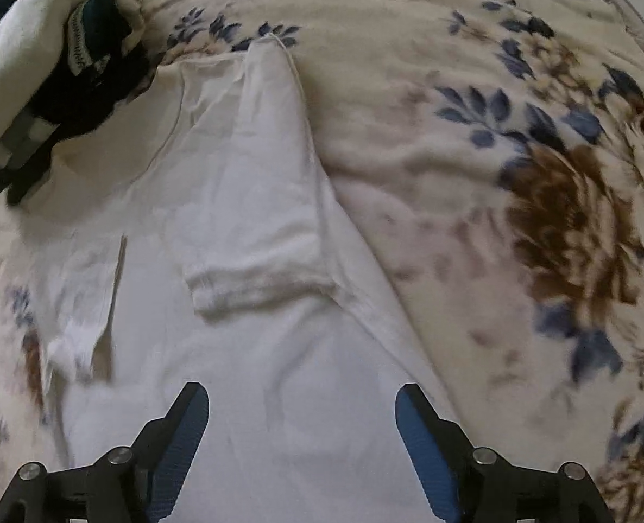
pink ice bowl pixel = not in view
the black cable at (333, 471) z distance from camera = not in this picture
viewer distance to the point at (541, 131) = 9 inches
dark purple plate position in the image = dark purple plate not visible
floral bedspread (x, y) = (548, 161)
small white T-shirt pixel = (250, 237)
